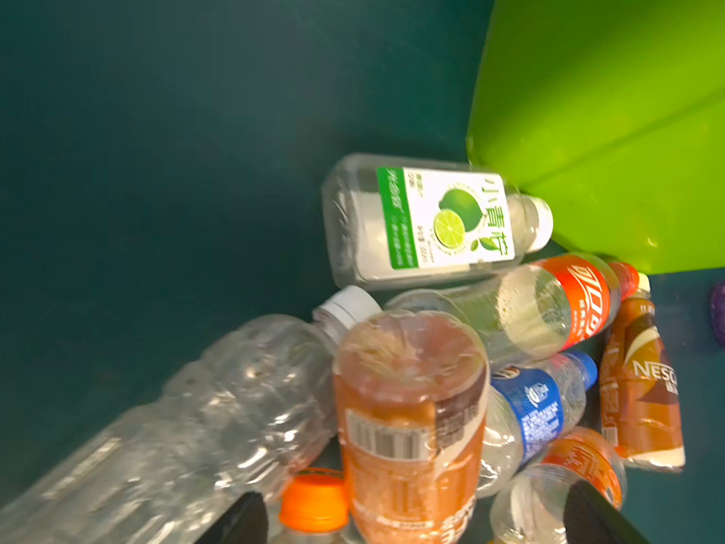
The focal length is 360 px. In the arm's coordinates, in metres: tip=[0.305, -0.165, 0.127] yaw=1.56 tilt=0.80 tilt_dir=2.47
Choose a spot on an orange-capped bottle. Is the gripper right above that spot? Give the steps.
Orange-capped bottle: at (314, 506)
Where the gripper would land: (354, 467)
Error right in the picture ~ 0.000 m
Error up in the picture ~ -0.025 m
Picture right, in the arm's axes = (cos(yaw), sin(yaw)) = (cos(1.56), sin(1.56)) = (0.011, 1.000)
Picture up, in the arm's axes = (-sin(yaw), cos(yaw)) = (-1.000, 0.011)
Move = error right * picture right + error up * picture up = 0.000 * (0.011, 1.000) + (-0.025) * (-1.000, 0.011) = (0.025, 0.000) m
Goal = tip + move = (0.305, -0.165) + (0.025, 0.000) = (0.330, -0.165) m
Length of the move = sqrt(0.025**2 + 0.000**2) = 0.025 m
Lined up (within 0.02 m)? 0.025 >= 0.02, so no
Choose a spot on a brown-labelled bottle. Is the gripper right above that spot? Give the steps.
Brown-labelled bottle: at (409, 423)
Where the gripper would land: (354, 467)
Error right in the picture ~ 0.008 m
Error up in the picture ~ 0.015 m
Picture right, in the arm's axes = (cos(yaw), sin(yaw)) = (cos(1.56), sin(1.56)) = (0.011, 1.000)
Picture up, in the arm's axes = (-sin(yaw), cos(yaw)) = (-1.000, 0.011)
Move = error right * picture right + error up * picture up = 0.008 * (0.011, 1.000) + 0.015 * (-1.000, 0.011) = (-0.015, 0.008) m
Goal = tip + move = (0.305, -0.165) + (-0.015, 0.008) = (0.290, -0.157) m
Length of the move = sqrt((-0.015)**2 + 0.008**2) = 0.017 m
Lined up (within 0.02 m)? 0.017 < 0.02, so yes
